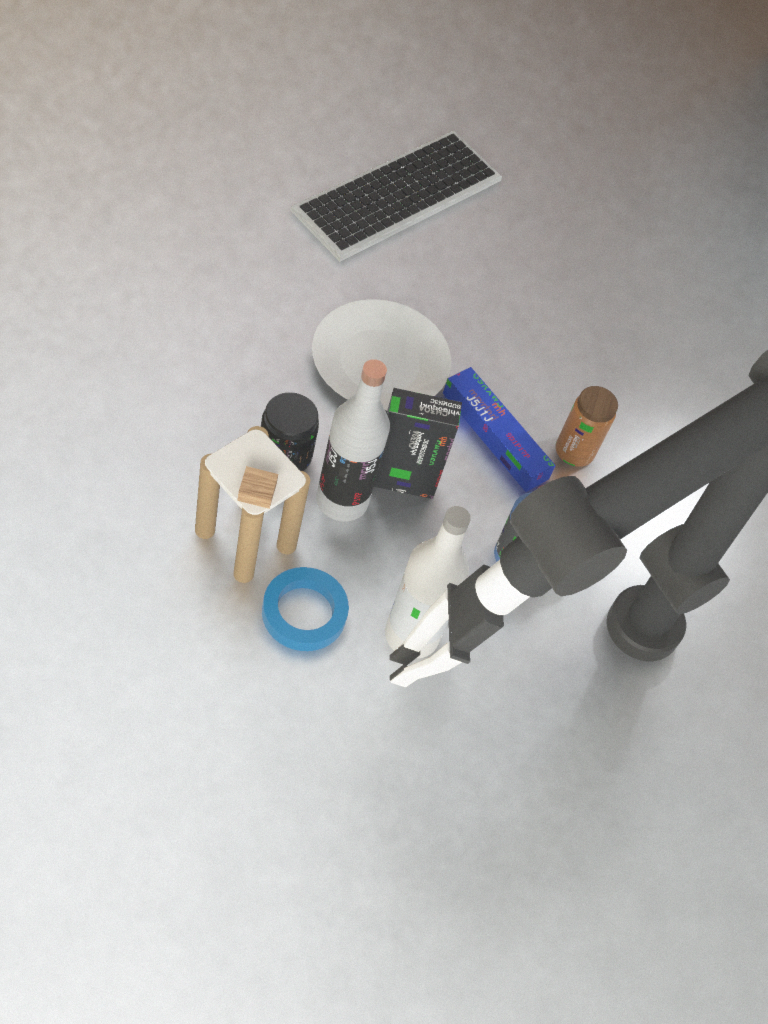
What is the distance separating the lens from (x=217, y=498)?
178.2 centimetres

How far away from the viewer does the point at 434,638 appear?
176.9cm

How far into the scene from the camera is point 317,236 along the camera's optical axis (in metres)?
2.179

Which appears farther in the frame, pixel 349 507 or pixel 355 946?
pixel 349 507

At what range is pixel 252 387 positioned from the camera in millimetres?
2006

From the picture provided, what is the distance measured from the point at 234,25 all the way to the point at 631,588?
50.47 inches

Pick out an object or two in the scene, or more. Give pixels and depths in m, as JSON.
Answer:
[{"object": "bottle", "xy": [429, 579], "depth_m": 1.646}]

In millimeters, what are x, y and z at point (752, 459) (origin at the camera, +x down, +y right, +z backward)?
(-58, 408, -1492)

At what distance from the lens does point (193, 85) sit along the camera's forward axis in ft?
7.643

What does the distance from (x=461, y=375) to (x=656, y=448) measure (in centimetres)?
71.7

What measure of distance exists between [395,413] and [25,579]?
536 millimetres

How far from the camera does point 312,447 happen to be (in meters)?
1.900

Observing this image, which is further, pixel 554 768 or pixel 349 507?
pixel 349 507

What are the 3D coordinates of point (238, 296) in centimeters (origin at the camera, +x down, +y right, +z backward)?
(-33.5, -22.6, -209.5)

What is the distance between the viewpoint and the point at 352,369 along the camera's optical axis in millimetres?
2049

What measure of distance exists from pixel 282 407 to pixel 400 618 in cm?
34.8

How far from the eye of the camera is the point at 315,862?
64.56 inches
